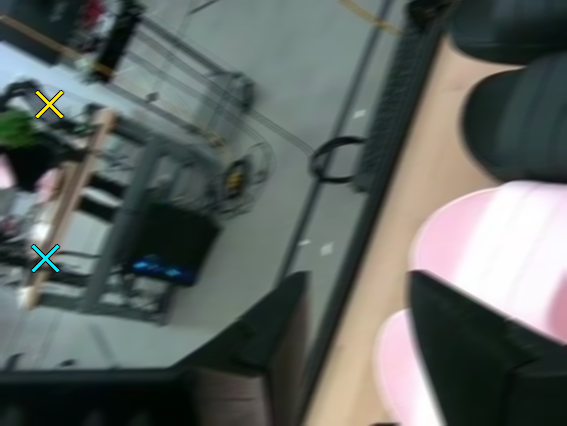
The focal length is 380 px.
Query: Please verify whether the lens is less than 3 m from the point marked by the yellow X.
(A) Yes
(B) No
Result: (A)
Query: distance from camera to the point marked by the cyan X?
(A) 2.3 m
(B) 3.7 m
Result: (A)
